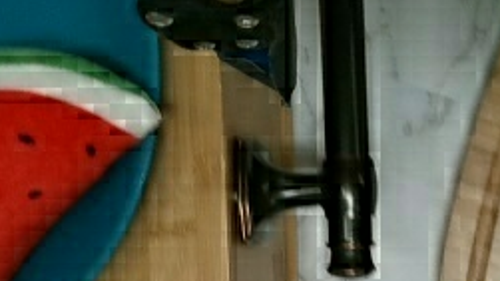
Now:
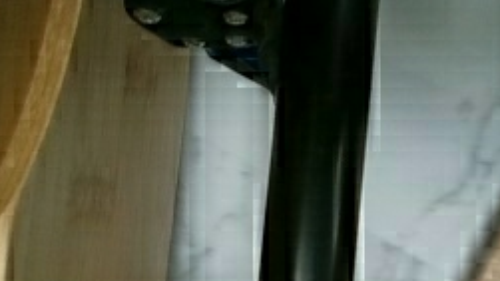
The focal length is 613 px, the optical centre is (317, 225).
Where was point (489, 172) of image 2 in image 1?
[485, 37]
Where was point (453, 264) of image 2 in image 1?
[470, 97]
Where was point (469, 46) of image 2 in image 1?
out of view
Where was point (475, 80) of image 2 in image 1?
out of view
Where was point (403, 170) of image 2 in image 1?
[432, 46]
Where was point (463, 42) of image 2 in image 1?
out of view
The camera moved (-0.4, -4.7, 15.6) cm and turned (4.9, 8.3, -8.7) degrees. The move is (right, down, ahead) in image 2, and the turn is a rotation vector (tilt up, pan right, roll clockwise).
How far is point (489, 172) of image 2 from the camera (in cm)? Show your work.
Match in image 1: (485, 37)
Lens distortion: small
With the camera's turn undone = (485, 37) rotated by (-4.9, -8.3, 8.7) degrees = (411, 117)
Parallax in x = 411 - 489 = -78 px
Pixels from centre = 411 - 317 = 94 px
Depth = (focal length × move right - pixels from centre × move ahead) / parallax = (613 × (-0.4) - 94 × 15.6) / (-78) = (-245.2 - 1466.4) / (-78) = -1711.6 / (-78) = 21.9 cm
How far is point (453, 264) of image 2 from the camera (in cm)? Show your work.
Match in image 1: (470, 97)
Lens distortion: small
With the camera's turn undone = (470, 97) rotated by (-4.9, -8.3, 8.7) degrees = (390, 170)
Parallax in y = 170 - 264 = -94 px
Pixels from centre = 170 - 225 = -55 px
Depth = (focal length × move down - pixels from centre × move ahead) / parallax = (613 × (-4.7) - (-55) × 15.6) / (-94) = (-2881.1 - (-858)) / (-94) = -2023.1 / (-94) = 21.5 cm
